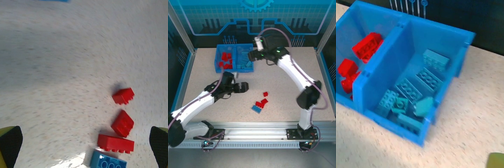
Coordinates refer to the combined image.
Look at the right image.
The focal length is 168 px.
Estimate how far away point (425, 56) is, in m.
0.421
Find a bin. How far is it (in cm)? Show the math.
Pixel: (441, 37)
Edge pixels: (358, 112), (408, 14)
Apparent span = √((408 − 358)² + (112 − 14)²) = 110 px
Actual span ≈ 24.1 cm
Distance from the camera = focal length × actual span / apparent span = 168 × 24.1 / 110 = 36.8 cm
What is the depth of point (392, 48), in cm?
35.0
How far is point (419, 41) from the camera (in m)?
0.414
